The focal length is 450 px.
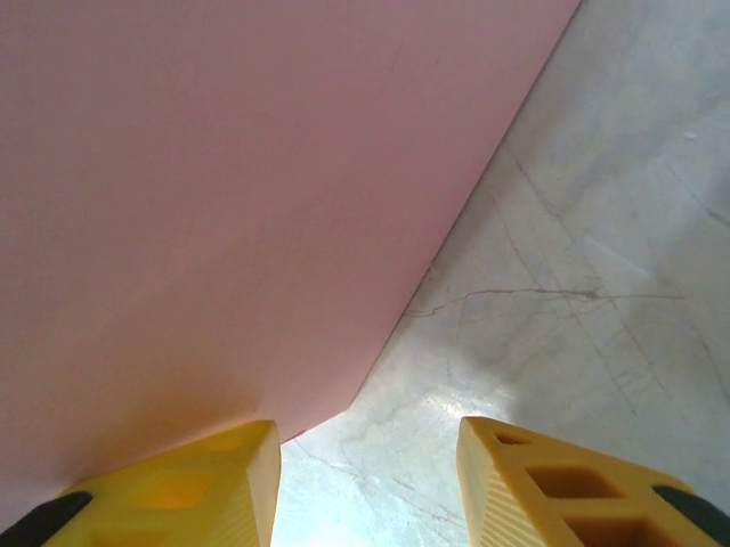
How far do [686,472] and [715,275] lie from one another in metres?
0.04

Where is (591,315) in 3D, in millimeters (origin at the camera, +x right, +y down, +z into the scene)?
(44, 8, 85)

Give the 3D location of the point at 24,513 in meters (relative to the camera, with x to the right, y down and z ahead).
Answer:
(-0.049, 0.035, 0.065)

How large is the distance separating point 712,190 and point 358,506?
0.398 ft

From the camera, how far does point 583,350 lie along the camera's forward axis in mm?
87

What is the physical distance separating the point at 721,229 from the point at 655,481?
4.1cm

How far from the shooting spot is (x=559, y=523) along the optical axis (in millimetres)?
55

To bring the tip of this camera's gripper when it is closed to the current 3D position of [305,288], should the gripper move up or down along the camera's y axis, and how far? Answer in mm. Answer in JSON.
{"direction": "up", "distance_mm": 33}

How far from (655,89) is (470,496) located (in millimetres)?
79

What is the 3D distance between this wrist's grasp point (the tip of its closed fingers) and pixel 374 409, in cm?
3.5

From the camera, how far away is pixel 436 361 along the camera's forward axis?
11.1 cm

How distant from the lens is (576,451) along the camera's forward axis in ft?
0.24

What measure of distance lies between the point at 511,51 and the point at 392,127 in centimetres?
2.7

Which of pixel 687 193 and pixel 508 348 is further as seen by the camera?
pixel 508 348

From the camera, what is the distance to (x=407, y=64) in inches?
2.41

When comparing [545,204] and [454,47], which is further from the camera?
[545,204]

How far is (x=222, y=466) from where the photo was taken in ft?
0.23

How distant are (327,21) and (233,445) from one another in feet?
0.23

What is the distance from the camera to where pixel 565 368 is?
9.0 cm

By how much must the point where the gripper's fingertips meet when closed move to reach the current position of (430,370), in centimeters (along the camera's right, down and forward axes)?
(1.6, -1.1, 2.0)

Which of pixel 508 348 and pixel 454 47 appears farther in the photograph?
pixel 508 348

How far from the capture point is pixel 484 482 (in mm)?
74

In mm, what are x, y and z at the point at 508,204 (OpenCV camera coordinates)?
(31, -15, 94)

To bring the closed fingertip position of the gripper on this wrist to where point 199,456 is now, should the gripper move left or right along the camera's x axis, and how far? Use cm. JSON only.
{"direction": "left", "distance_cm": 2.8}

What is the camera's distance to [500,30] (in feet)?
0.23
